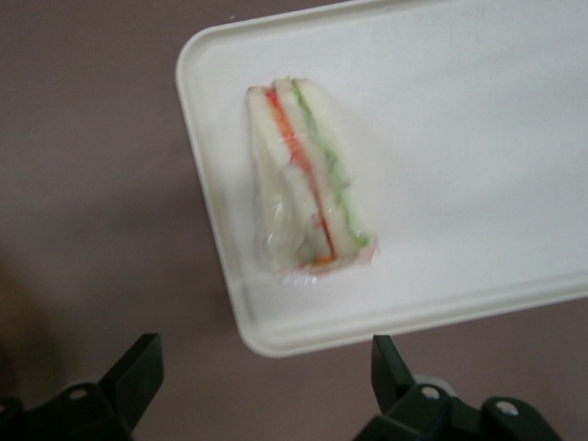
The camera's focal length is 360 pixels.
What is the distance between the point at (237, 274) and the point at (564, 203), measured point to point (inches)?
11.3 inches
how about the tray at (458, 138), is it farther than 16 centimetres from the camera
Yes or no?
yes
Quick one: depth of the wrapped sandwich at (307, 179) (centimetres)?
27.3 centimetres
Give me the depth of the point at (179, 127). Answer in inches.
10.7 inches
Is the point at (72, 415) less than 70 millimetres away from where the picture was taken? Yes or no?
no
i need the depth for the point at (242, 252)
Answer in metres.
0.297 metres
